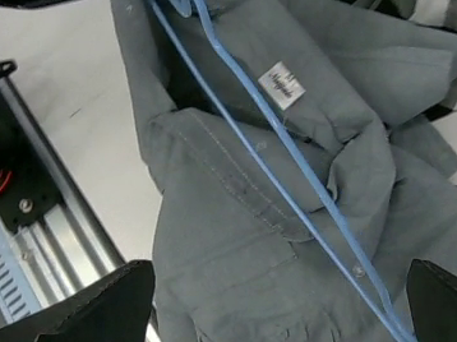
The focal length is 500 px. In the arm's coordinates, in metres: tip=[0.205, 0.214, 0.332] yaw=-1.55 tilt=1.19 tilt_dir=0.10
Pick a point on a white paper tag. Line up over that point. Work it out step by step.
White paper tag: at (280, 82)
Where the gripper would land: (349, 326)
Gap right in the image ≈ -0.043 m
Gap up in the image ≈ 0.194 m
Image right, in the arm's axes = (cos(yaw), sin(yaw)) = (cos(-1.55), sin(-1.55)) = (0.021, -1.000)
Image up, in the arm's axes = (-sin(yaw), cos(yaw)) = (1.000, 0.021)
Move = gap right × image right + gap up × image up = -0.043 × (0.021, -1.000) + 0.194 × (1.000, 0.021) = (0.193, 0.047) m
Target = tip + move = (0.205, 0.214) + (0.193, 0.047) = (0.398, 0.261) m
Distance to move = √(0.193² + 0.047²) = 0.199 m
Already lined up (within 0.02 m)? 0.199 ≥ 0.02, so no
